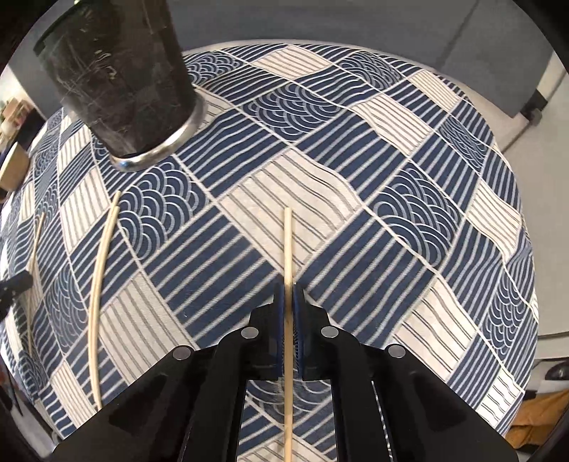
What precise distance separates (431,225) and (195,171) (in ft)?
0.626

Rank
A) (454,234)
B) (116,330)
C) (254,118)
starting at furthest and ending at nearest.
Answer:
(254,118), (454,234), (116,330)

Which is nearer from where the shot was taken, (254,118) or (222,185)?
(222,185)

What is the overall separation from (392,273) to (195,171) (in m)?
0.164

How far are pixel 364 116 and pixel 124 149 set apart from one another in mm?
220

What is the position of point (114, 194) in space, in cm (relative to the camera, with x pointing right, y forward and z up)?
(-15.6, 15.3, 3.8)

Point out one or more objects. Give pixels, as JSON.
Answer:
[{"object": "dark holder", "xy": [121, 78]}]

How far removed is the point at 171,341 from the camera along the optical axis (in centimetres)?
11.8

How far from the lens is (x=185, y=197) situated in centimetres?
15.1

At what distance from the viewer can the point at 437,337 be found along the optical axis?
0.380 feet

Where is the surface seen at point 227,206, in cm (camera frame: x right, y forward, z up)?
(-3.9, 14.8, 2.1)

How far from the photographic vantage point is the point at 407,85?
203 millimetres

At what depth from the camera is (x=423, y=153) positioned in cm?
16.7

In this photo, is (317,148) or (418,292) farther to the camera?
(317,148)

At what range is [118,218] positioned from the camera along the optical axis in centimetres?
14.6

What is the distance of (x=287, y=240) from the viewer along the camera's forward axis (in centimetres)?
13.9

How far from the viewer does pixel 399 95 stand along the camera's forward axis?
19.6cm

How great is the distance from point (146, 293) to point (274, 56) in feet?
0.988
